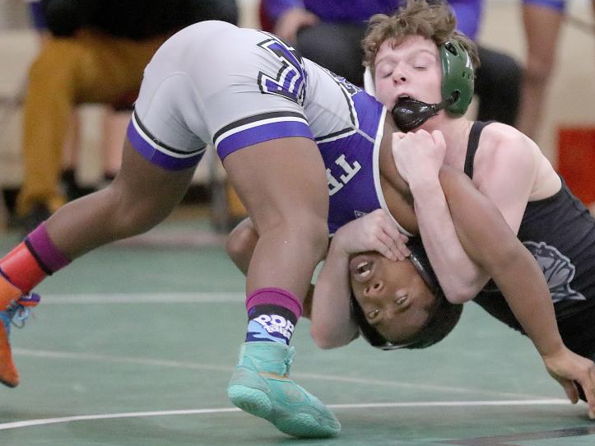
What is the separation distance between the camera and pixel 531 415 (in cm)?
586

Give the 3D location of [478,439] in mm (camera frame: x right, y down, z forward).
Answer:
(344, 410, 5278)

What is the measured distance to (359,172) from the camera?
5.73 m

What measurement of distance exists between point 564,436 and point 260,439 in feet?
1.93

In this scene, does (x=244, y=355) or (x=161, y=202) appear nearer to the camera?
(x=244, y=355)

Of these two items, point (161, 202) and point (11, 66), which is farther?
point (11, 66)

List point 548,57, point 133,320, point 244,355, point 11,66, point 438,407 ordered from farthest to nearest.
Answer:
point 11,66, point 548,57, point 133,320, point 438,407, point 244,355

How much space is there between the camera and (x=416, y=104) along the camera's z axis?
5881 mm

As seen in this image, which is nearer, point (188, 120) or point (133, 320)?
point (188, 120)

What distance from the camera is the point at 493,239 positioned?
542 centimetres

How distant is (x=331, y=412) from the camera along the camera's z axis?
5238 millimetres

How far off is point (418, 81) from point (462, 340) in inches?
86.5

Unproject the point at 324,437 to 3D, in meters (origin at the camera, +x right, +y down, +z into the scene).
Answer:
(0.05, 0.41, 5.26)

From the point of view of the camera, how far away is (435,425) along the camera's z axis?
18.3ft

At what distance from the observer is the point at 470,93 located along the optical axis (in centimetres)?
600

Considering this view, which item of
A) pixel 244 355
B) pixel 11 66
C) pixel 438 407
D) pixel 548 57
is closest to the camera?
pixel 244 355

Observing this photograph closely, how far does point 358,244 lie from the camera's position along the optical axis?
5655 millimetres

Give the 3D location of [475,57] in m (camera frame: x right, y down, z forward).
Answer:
(0.40, -0.37, 6.23)

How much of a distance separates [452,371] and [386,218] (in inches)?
53.5

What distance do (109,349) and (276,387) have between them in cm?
263

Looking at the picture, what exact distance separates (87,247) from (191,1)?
6.30 meters

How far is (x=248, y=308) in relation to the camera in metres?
5.21

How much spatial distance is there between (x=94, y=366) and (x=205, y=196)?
1246 centimetres
